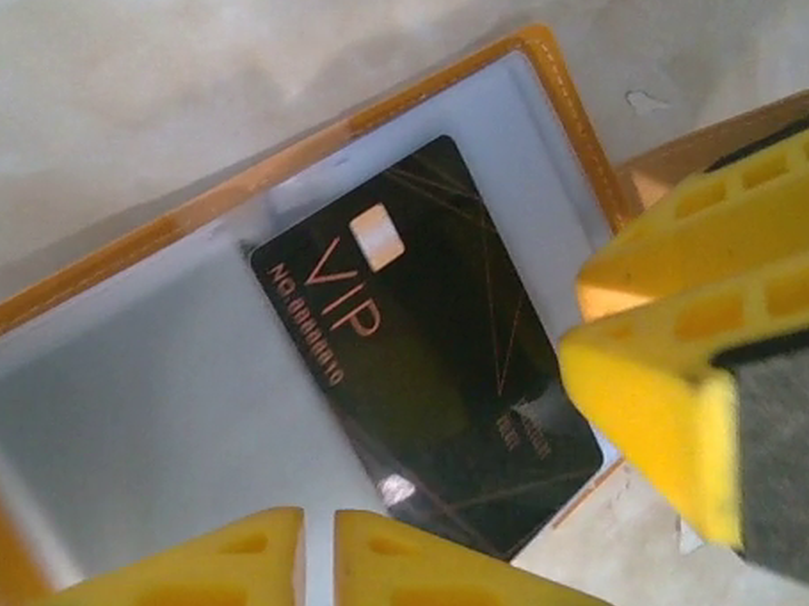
What is the distance that the fingertips are from the black VIP credit card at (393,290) (inches)? Just the number. Answer: 2.3
